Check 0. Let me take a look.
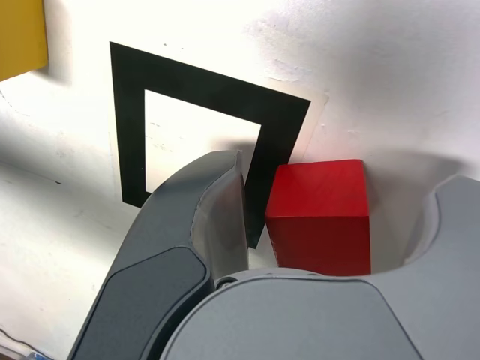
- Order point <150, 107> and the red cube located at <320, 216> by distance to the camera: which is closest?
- The red cube located at <320, 216>, by the look of it.
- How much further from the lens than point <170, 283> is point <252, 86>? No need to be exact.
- 6cm behind.
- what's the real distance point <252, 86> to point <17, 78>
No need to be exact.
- About 14cm.
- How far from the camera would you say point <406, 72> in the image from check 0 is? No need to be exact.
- About 11cm from the camera.
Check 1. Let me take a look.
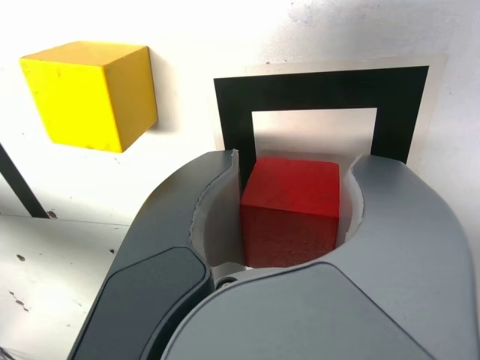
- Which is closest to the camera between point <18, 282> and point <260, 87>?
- Looks like point <260, 87>.
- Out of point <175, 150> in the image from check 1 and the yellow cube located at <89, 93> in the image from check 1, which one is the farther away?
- I'd go with point <175, 150> in the image from check 1.
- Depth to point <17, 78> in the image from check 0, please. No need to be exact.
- 16cm or so.
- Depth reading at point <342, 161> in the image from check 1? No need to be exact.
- It's roughly 16cm from the lens.
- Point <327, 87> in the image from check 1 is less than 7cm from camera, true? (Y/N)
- N
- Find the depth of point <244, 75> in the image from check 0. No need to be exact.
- Approximately 13cm.
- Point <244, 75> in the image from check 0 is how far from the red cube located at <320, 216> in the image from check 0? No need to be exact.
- Around 7cm.
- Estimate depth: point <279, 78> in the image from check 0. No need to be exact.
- I'd estimate 13cm.
